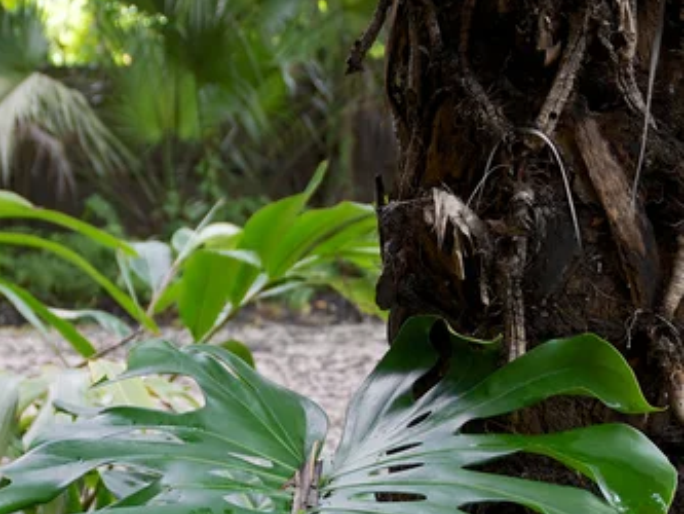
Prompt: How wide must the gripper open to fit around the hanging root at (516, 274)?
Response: 2 cm

